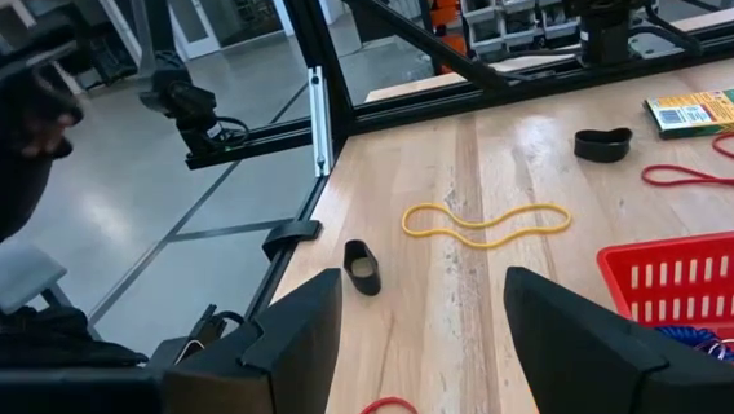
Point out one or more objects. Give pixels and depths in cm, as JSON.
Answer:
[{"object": "yellow-and-green packet", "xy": [724, 108], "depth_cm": 37.8}]

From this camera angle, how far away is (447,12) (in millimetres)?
2487

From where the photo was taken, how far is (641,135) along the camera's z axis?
403mm

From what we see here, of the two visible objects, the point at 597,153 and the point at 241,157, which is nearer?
the point at 597,153

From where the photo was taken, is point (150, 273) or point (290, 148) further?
point (150, 273)

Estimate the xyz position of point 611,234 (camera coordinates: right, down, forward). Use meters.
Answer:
(0.185, 0.021, 0.308)

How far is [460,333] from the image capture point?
0.28m

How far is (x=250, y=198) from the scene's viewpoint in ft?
8.33

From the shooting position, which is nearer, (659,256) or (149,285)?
(659,256)

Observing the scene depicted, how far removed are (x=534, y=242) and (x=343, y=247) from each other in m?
0.17

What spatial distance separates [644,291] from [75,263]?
294.2cm

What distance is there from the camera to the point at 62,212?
328.1cm

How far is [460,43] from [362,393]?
7.899 feet

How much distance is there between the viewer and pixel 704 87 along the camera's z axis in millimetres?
442

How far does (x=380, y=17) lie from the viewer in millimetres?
525

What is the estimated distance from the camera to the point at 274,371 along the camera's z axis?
5.9 cm

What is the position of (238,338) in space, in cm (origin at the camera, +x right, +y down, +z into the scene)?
(-2.1, 2.1, 6.8)

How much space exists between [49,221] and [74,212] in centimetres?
19.2
